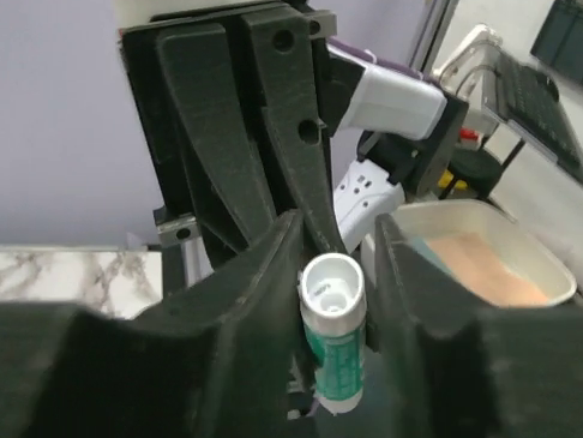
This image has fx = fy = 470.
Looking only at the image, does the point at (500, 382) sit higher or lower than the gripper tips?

lower

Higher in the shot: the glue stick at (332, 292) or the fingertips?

the fingertips

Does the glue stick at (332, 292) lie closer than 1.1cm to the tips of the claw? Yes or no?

no

